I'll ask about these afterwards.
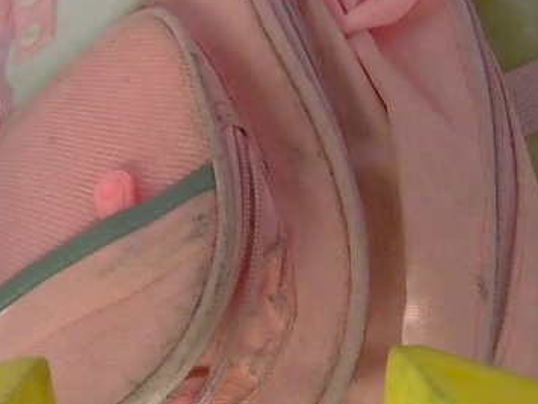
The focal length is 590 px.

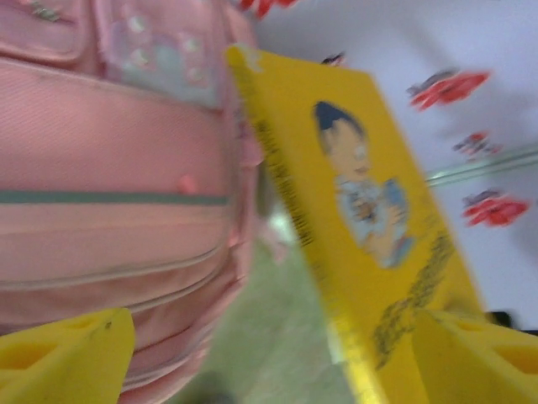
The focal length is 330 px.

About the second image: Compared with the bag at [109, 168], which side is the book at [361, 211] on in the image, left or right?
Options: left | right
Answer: right
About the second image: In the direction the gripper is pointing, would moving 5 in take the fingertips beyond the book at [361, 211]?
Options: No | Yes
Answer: Yes
